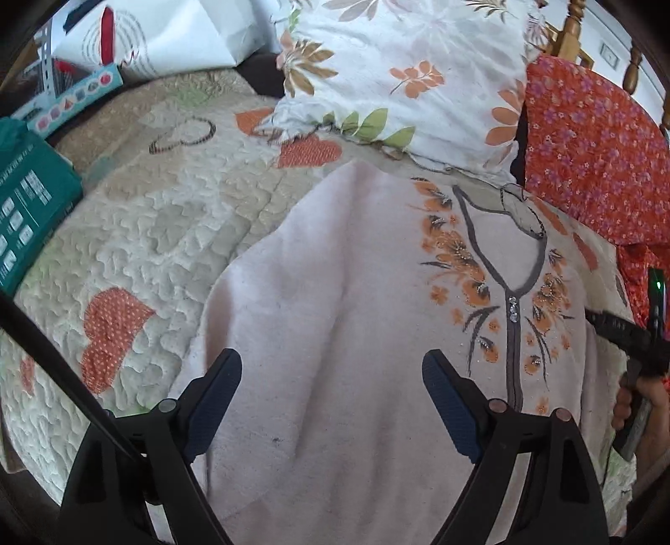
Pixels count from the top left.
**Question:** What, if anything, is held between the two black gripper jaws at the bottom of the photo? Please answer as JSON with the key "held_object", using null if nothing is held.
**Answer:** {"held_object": null}

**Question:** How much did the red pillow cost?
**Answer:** The photo cannot show that.

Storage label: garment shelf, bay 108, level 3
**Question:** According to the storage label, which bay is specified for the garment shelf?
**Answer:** Bay 108

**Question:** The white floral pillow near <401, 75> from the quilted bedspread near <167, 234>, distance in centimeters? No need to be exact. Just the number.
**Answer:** 36

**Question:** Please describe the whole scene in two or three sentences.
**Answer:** A pale pink garment with orange floral decoration and a dark-trimmed neckline is spread out on a quilted bed cover patterned with hearts. Pillows, one white with a leaf and flower print and another red, lie towards the head of the bed, and teal packaging is visible at the left. Two black gripper jaws reach in from the bottom, and a hand at the right holds a black device.

